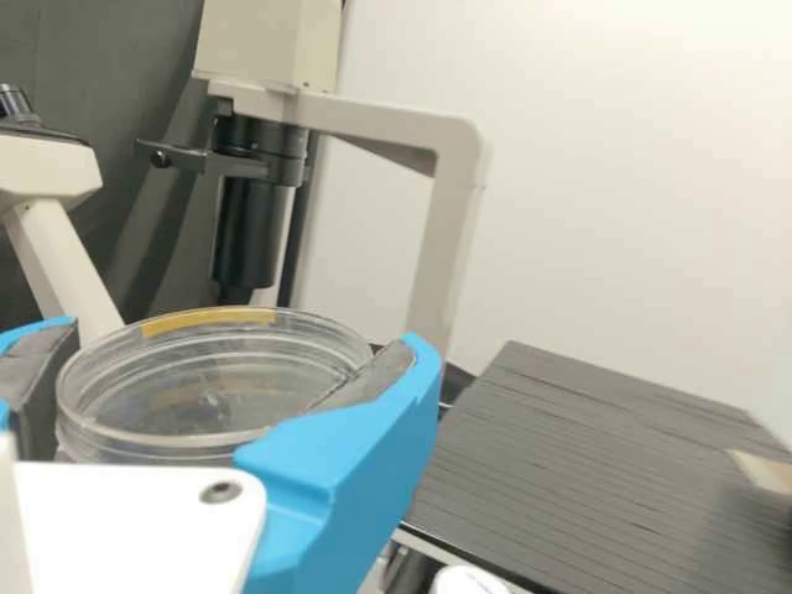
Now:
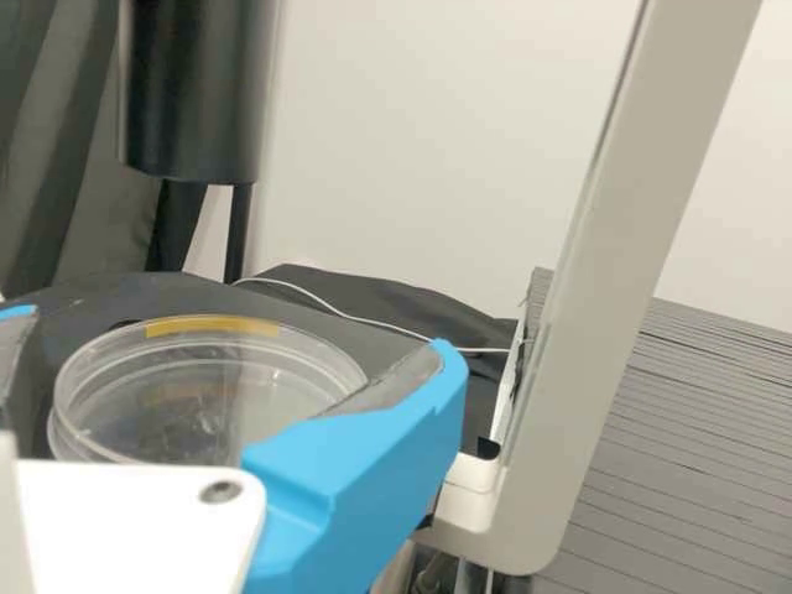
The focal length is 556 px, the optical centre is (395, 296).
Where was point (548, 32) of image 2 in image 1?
[512, 222]
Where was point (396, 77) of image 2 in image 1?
[400, 250]
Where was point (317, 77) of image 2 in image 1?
[342, 249]
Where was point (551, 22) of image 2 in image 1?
[513, 216]
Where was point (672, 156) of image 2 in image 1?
[425, 305]
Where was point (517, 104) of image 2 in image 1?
[491, 272]
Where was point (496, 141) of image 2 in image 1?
[476, 299]
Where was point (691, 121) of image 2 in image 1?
[430, 292]
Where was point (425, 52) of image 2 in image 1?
[421, 234]
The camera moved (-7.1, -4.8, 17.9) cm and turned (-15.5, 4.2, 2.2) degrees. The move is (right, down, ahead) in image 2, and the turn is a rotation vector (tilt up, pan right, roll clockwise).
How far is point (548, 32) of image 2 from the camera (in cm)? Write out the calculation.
In image 1: (512, 222)
Lens distortion: small
With the camera's turn undone = (512, 222) rotated by (15.5, -4.2, -2.2) degrees = (471, 57)
Disparity in x = 471 - 548 = -77 px
Pixels from centre = 471 - 395 = 76 px
Depth = (focal length * move right - pixels from centre * move ahead) / disparity = (556 * (-7.1) - 76 * 17.9) / (-77) = (-3947.6 - 1360.4) / (-77) = -5308 / (-77) = 68.9 cm
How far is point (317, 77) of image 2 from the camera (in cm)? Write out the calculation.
In image 1: (342, 249)
Lens distortion: small
With the camera's turn undone = (342, 249) rotated by (15.5, -4.2, -2.2) degrees = (291, 92)
Disparity in x = 291 - 317 = -26 px
Pixels from centre = 291 - 395 = -104 px
Depth = (focal length * move right - pixels from centre * move ahead) / disparity = (556 * (-7.1) - (-104) * 17.9) / (-26) = (-3947.6 - (-1861.6)) / (-26) = -2086 / (-26) = 80.2 cm
